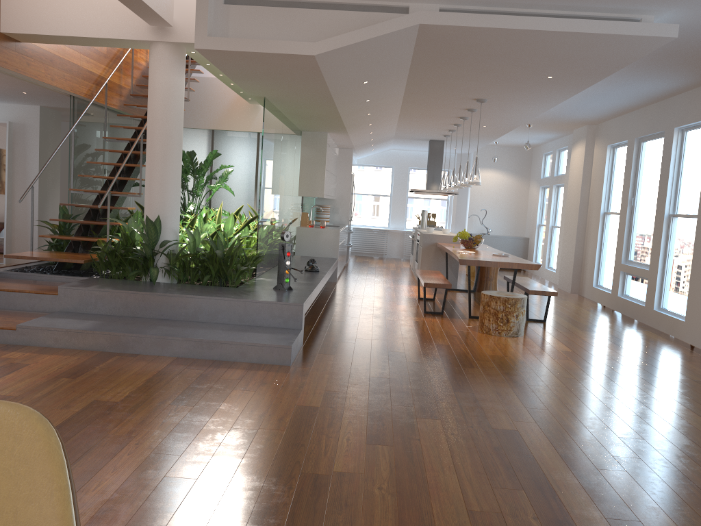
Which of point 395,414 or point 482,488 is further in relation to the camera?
point 395,414

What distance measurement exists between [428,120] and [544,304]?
10.3ft

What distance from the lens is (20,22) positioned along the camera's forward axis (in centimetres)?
556

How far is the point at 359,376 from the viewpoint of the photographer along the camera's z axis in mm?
4346

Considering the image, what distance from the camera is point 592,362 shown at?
17.1ft

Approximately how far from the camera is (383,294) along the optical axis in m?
8.45

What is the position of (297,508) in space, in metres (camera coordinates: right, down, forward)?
(-0.21, 0.98, 2.43)

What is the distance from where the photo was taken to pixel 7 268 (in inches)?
236

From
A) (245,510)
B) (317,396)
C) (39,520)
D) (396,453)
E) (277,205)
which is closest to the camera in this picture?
(39,520)

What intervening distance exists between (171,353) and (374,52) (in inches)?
110

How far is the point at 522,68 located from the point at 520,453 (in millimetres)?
3611

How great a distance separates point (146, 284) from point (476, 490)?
12.5 feet

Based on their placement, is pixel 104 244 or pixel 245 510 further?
pixel 104 244

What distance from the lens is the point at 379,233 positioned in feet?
46.8

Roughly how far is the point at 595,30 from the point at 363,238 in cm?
1031

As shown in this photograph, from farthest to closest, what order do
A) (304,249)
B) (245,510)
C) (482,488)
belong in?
1. (304,249)
2. (482,488)
3. (245,510)

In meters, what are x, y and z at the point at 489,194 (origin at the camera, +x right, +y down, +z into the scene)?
(3.12, -1.55, 13.65)

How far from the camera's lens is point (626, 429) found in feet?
11.8

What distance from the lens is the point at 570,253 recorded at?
1002cm

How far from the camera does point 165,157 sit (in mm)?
5642

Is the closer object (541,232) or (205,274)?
(205,274)

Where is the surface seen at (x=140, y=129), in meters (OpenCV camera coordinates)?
(-2.67, -1.71, 7.73)

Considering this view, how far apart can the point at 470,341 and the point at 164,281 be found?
9.71 feet
